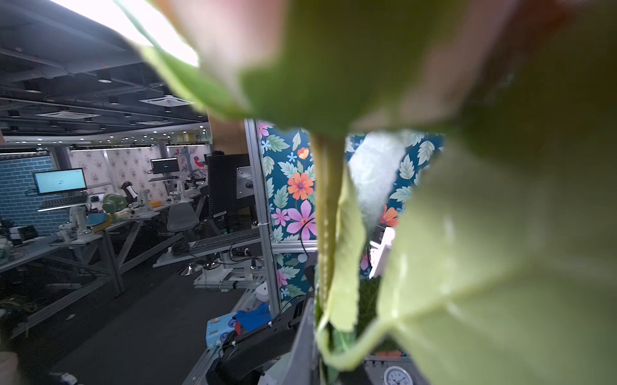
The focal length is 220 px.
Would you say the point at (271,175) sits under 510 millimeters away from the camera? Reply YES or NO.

NO

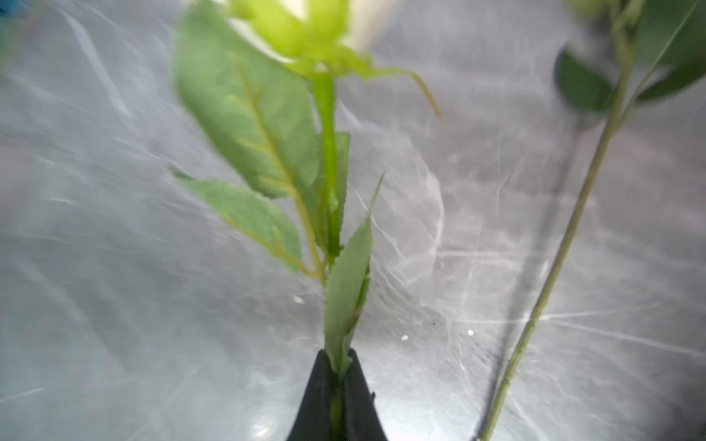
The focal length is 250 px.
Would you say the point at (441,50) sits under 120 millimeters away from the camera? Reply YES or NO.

NO

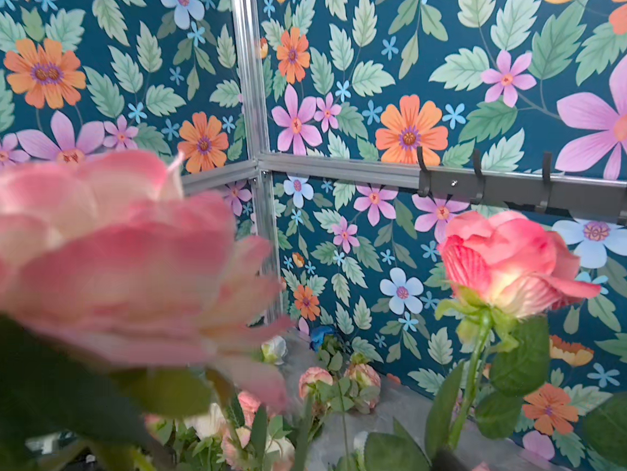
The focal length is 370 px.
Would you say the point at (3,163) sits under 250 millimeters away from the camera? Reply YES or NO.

NO

